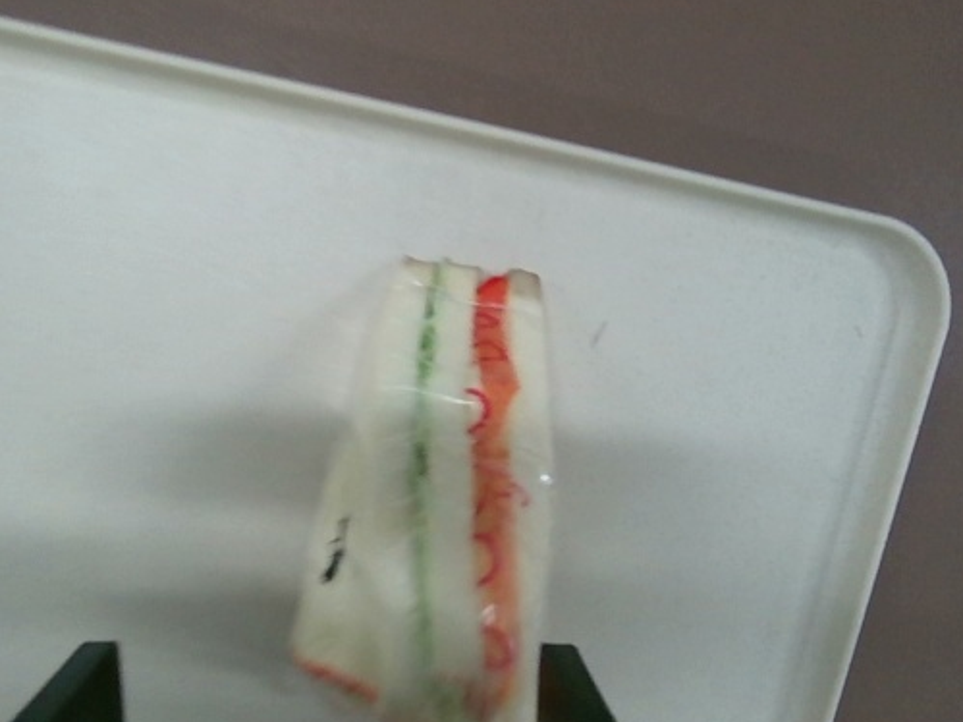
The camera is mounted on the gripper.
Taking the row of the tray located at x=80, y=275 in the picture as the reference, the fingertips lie below it.
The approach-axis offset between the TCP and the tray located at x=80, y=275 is 0.085 m.
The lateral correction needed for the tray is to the left.
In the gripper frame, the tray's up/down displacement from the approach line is 0.085 m up.
